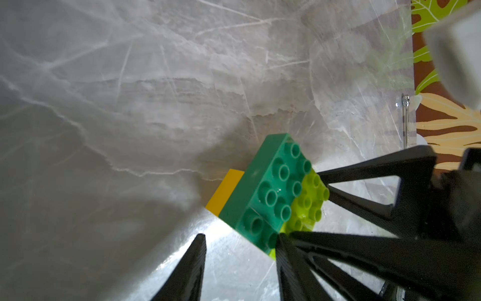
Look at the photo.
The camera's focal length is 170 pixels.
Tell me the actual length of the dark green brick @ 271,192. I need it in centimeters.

Estimated 6.3 cm.

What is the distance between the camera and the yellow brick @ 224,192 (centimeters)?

I'd estimate 11.4 cm.

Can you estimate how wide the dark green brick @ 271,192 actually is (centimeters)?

My estimate is 3.6 cm.

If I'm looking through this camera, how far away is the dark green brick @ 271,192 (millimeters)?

That's 98 mm.

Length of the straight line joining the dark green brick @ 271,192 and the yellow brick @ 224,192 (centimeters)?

That's roughly 3.3 cm.

